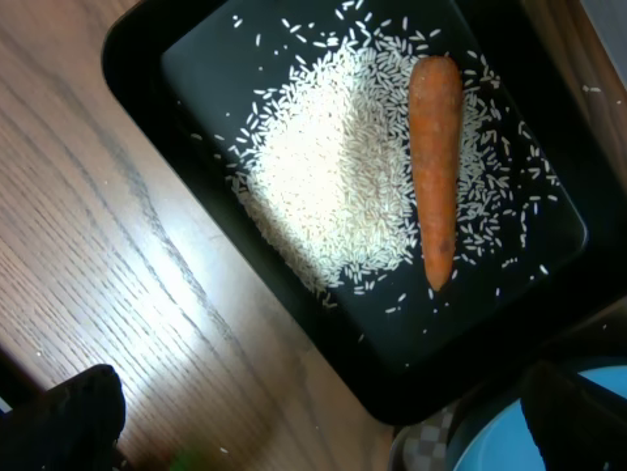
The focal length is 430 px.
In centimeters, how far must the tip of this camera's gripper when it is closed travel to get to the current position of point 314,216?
17.0

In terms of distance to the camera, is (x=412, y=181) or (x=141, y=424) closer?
(x=412, y=181)

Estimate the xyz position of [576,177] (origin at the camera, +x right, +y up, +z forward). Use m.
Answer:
(0.155, 0.034, 0.246)

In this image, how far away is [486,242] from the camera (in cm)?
26.5

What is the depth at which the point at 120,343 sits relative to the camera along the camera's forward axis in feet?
0.93

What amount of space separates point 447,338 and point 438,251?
66 millimetres

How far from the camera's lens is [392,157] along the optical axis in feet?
0.83

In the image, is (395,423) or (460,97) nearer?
(460,97)

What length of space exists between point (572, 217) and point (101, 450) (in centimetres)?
27.6

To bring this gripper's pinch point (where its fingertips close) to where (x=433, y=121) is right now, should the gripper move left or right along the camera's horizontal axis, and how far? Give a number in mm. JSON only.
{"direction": "right", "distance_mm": 62}

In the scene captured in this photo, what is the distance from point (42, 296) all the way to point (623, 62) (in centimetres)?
38.3

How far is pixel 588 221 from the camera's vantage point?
261mm

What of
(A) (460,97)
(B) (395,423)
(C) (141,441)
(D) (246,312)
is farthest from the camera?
(C) (141,441)

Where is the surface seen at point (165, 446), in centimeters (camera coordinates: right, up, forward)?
(-10.5, -15.0, 30.1)

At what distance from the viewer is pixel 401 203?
10.15 inches

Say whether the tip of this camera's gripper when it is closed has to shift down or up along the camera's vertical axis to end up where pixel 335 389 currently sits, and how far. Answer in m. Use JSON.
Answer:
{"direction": "down", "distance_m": 0.072}

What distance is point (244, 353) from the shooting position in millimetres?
285

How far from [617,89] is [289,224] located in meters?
0.21

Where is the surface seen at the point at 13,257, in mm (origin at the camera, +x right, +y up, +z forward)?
(-189, -14, 268)

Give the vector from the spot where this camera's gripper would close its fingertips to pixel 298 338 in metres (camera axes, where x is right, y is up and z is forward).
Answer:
(-0.010, -0.034, 0.187)

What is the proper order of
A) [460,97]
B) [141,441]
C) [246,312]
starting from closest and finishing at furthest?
[460,97], [246,312], [141,441]

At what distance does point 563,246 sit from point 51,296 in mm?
330

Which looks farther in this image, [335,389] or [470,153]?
[335,389]

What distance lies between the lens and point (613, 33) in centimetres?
23.8

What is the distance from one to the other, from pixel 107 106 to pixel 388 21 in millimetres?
168

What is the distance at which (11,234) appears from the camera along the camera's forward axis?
26.4 cm

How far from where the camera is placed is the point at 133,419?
0.970ft
